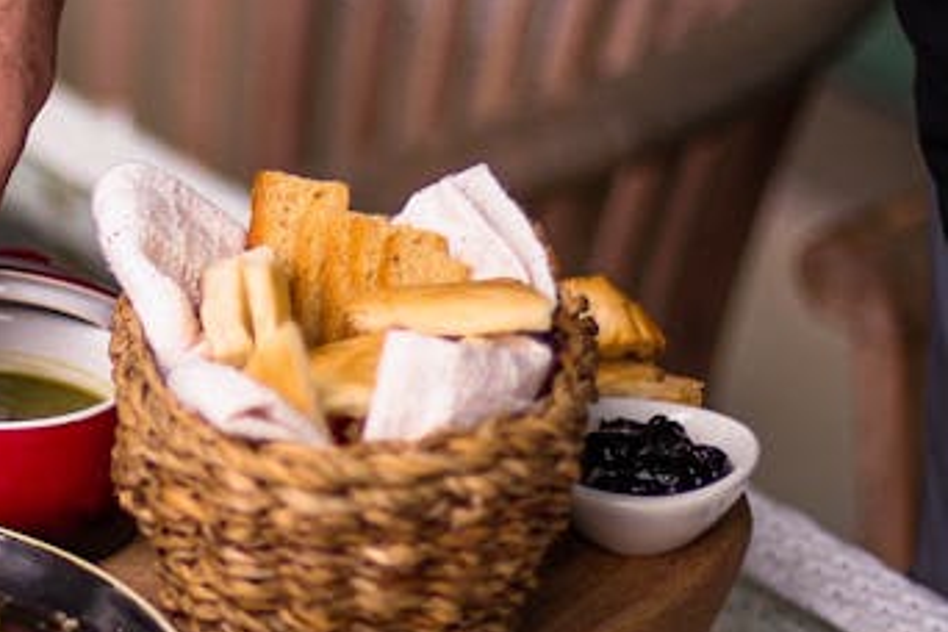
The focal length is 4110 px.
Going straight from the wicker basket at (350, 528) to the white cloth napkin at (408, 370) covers 5cm.
